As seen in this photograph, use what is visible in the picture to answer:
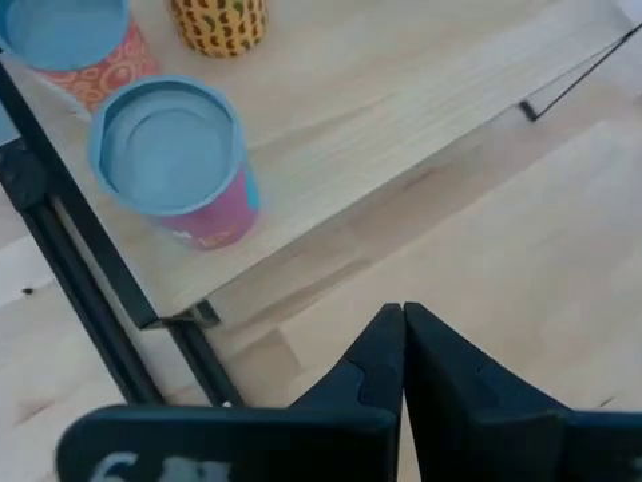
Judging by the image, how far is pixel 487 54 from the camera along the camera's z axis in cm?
30.6

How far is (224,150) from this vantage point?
0.193m

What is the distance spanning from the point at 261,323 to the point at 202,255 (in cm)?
15.4

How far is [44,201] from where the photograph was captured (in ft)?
1.308

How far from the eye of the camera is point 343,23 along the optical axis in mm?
305

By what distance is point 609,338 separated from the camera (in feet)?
1.369

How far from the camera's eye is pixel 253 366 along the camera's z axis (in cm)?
39.6

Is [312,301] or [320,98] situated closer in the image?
[320,98]

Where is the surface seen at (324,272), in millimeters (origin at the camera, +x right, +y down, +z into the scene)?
(4, 30, 416)

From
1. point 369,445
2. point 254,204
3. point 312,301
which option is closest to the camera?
point 369,445

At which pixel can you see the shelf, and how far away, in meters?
[368,94], 0.295 meters

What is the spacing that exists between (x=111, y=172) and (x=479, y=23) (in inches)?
10.74

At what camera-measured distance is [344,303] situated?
0.411 m

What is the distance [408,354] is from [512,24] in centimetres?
32.0

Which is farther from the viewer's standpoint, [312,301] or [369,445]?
[312,301]

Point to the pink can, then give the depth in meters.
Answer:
[182,161], 0.191 meters

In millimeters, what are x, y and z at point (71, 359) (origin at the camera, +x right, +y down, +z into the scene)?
(-214, 102, 388)

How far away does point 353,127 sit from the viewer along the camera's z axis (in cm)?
28.9

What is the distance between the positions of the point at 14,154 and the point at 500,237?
459mm
